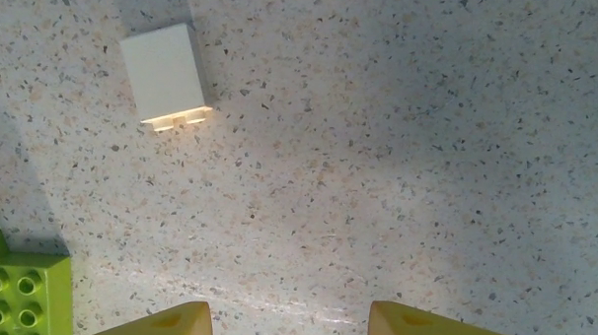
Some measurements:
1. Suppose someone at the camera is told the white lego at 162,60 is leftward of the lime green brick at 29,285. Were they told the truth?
no
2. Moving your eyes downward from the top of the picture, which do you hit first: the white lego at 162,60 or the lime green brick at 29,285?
the white lego
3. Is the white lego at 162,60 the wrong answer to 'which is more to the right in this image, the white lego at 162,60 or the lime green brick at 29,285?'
no
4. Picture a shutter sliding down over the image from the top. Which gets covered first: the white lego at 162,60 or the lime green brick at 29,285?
the white lego
